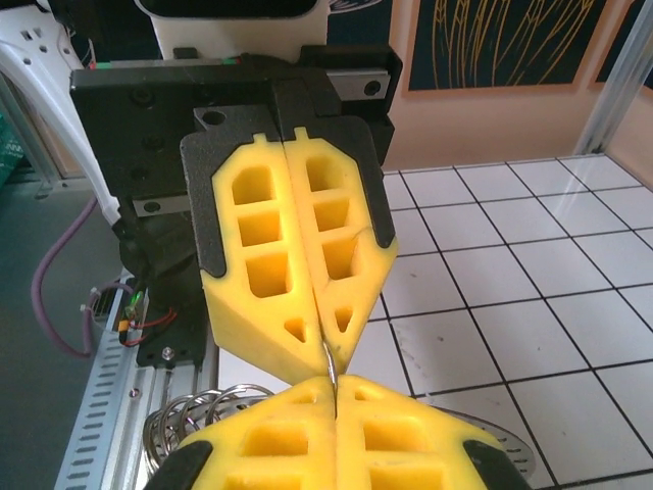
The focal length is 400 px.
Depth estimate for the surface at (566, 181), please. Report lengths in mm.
690 millimeters
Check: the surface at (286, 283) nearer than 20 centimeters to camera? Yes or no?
yes
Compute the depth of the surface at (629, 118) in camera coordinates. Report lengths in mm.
741 millimeters
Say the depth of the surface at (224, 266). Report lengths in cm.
9.3 centimeters
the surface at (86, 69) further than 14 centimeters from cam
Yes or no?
no
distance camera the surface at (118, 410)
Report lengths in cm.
39.8 centimeters
